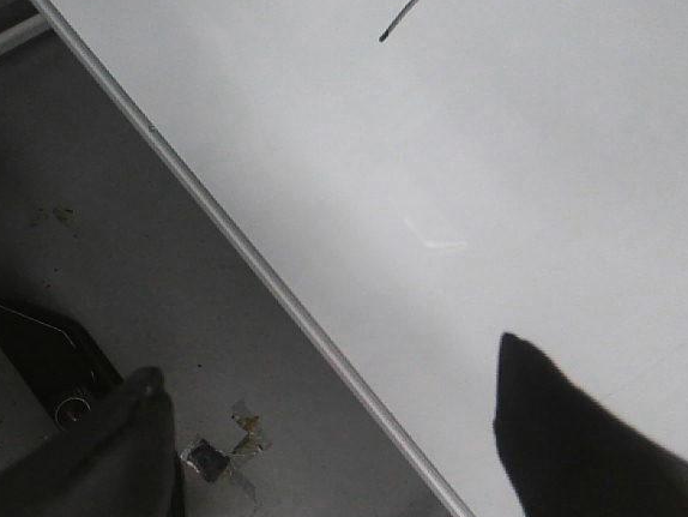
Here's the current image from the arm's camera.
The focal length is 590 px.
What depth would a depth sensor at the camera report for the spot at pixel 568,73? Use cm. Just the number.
29.4
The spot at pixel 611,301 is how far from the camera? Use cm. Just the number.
32.6
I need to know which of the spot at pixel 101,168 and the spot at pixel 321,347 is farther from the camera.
spot at pixel 101,168
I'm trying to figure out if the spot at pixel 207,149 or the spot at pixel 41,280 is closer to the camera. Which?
spot at pixel 207,149
